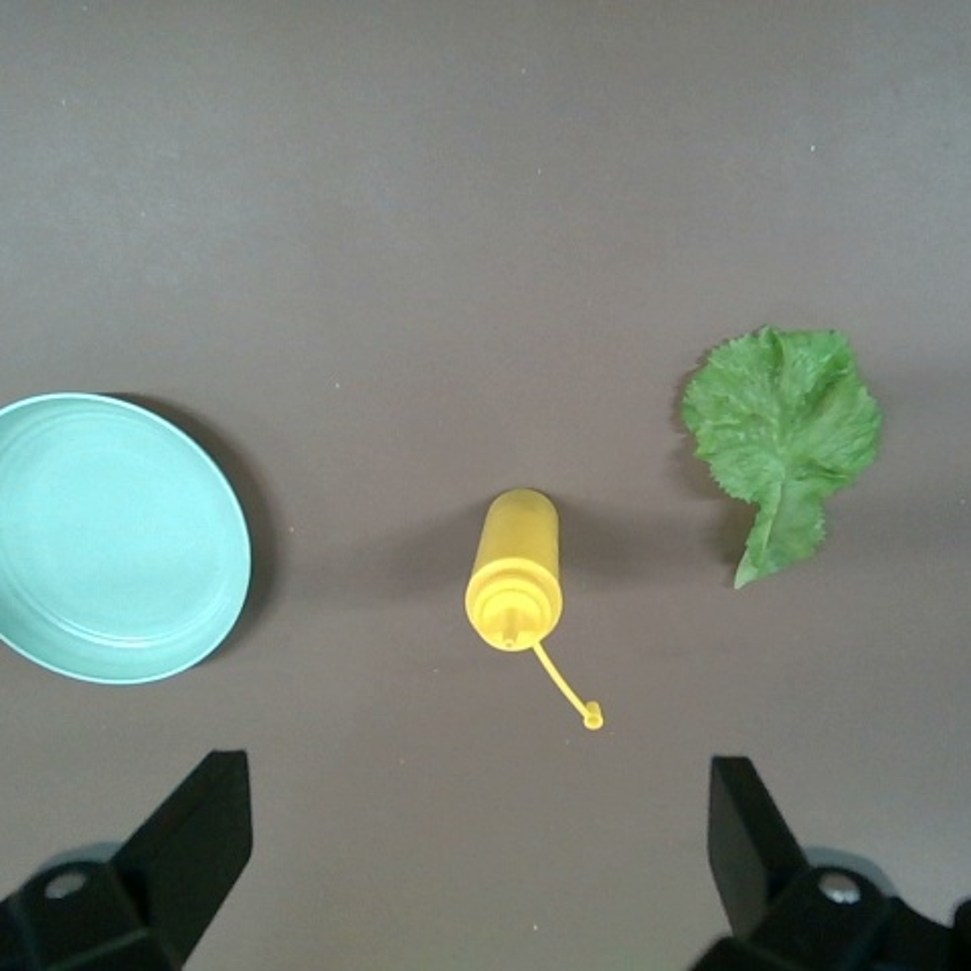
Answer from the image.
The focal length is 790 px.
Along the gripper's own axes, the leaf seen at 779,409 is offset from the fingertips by six inches to the right, three inches up and thirteen inches forward.
